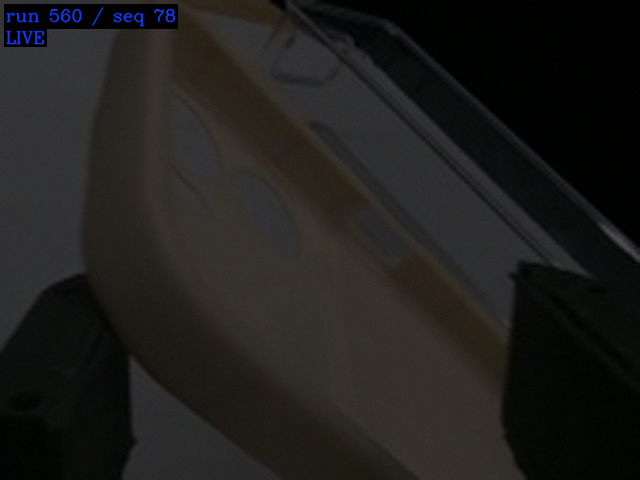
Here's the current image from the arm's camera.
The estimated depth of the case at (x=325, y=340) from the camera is 14.8 cm.
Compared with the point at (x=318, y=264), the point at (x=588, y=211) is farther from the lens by 25.1 cm.
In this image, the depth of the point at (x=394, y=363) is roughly 17.4 cm.
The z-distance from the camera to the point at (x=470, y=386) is 20.6 cm.
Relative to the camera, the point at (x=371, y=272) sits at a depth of 19.2 cm.
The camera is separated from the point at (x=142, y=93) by 10.6 cm.
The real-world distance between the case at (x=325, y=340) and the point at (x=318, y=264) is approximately 2.6 cm.
